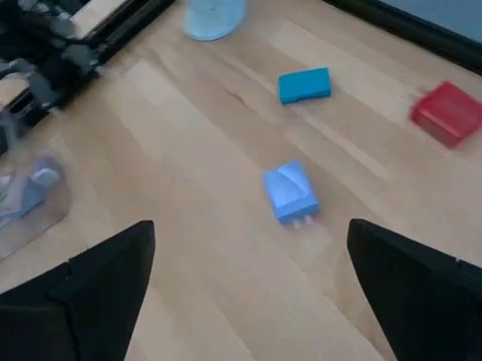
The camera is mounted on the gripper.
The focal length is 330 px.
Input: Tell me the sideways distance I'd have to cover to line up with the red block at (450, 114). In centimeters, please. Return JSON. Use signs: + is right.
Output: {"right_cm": 21.5}
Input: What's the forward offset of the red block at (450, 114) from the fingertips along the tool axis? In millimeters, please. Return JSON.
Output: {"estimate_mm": 229}
